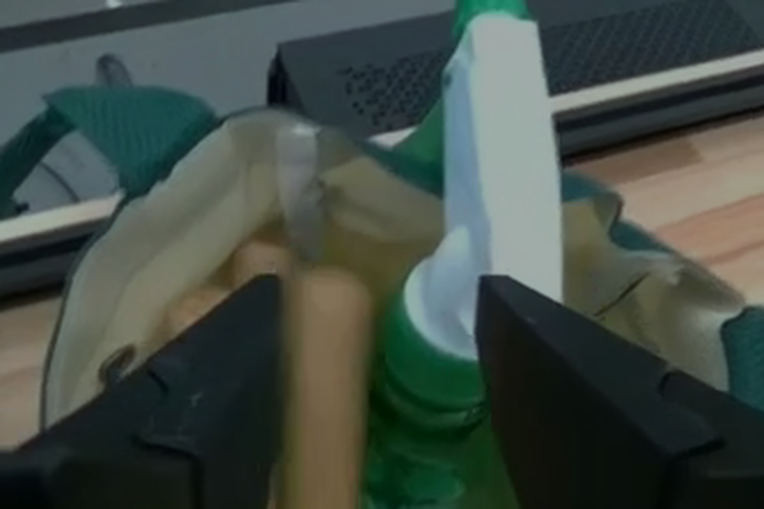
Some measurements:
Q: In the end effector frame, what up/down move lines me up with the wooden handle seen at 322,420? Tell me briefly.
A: 38 millimeters down relative to the gripper axis.
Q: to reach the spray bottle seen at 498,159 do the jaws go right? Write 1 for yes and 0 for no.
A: 1
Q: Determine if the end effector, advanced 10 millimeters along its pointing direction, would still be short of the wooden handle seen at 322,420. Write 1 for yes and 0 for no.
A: 1
